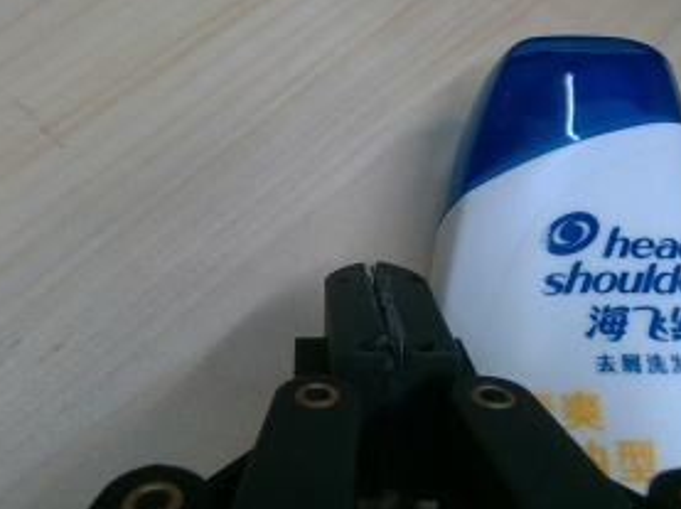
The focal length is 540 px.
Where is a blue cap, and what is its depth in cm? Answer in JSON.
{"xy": [576, 87], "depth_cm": 11.3}
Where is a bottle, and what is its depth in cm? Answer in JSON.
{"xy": [586, 286], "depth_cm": 10.3}
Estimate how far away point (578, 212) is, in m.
0.107
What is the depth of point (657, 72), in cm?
11.5
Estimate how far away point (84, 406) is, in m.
0.109
